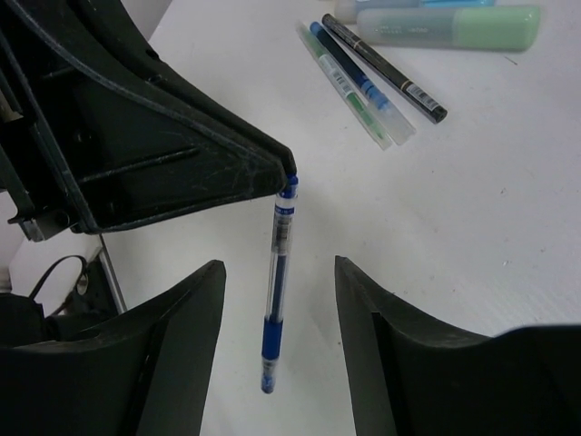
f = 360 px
A robot reported the green pen at column 364, row 113 as the less distant object compared with the blue-capped pen at column 285, row 202. Was that report accurate?
No.
If a sensor reports each object's distance from the lens in meters, which reading would be higher, the green pen at column 364, row 113 or the blue-capped pen at column 285, row 202?
The green pen.
